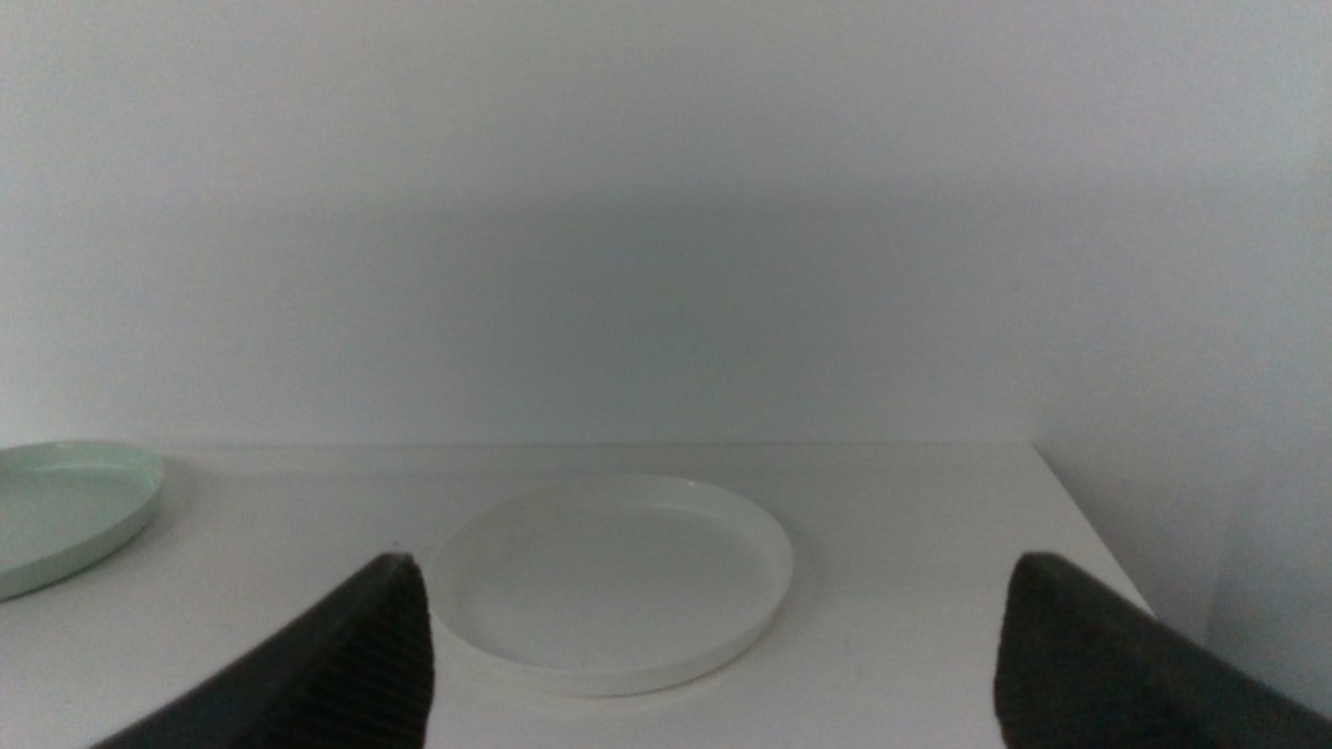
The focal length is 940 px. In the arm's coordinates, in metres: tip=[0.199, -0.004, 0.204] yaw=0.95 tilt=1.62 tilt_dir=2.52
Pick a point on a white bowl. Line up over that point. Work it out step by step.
White bowl: at (606, 579)
Where the gripper would land: below the image
Error right in the image ≈ -0.044 m
Error up in the image ≈ 0.341 m
Image right, in the arm's axes = (cos(yaw), sin(yaw)) = (cos(0.95), sin(0.95)) = (0.582, 0.813)
Image up, in the arm's axes = (-sin(yaw), cos(yaw)) = (-0.813, 0.582)
Move = error right × image right + error up × image up = -0.044 × (0.582, 0.813) + 0.341 × (-0.813, 0.582) = (-0.303, 0.163) m
Goal = tip + move = (0.199, -0.004) + (-0.303, 0.163) = (-0.104, 0.159) m
Length of the move = √((-0.303)² + 0.163²) = 0.344 m
Lined up before the move (within 0.02 m)? 0.344 ≥ 0.02, so no
